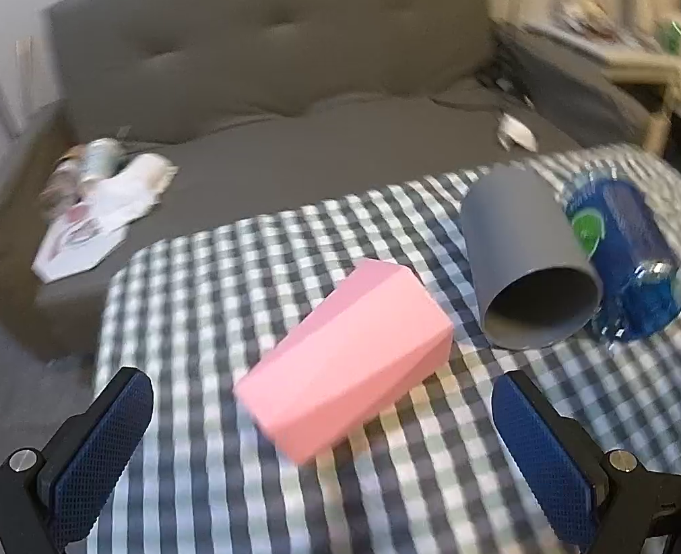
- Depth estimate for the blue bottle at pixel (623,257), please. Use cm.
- 19.5 centimeters
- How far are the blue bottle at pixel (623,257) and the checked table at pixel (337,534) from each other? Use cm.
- 20.7 centimeters
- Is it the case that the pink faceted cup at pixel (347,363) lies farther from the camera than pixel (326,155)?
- no
